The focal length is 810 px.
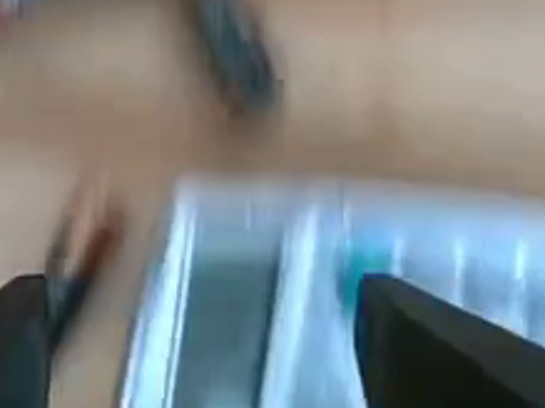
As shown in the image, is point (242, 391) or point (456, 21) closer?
point (242, 391)

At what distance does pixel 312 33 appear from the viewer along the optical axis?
196 millimetres

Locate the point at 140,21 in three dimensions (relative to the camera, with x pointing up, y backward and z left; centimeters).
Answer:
(4.5, -19.3, 3.2)

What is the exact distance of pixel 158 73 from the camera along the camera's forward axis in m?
0.20

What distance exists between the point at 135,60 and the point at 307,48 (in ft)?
0.14

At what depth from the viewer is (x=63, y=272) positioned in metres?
0.20

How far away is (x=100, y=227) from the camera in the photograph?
0.20 meters

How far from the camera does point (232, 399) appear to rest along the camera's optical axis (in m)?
0.17

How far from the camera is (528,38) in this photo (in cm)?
20.0

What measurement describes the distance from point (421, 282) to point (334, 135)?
1.65 inches

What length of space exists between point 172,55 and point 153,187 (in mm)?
33

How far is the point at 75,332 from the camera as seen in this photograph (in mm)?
205

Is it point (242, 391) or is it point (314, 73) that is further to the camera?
point (314, 73)

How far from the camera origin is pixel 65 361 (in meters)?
0.21

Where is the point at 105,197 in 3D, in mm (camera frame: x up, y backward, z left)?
(2, -199, 42)

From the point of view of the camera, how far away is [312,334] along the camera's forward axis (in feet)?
0.59

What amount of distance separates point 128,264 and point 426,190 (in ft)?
0.25

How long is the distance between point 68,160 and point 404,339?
0.409 feet

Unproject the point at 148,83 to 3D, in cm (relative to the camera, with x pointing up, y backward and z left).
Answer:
(3.0, -19.6, 3.1)
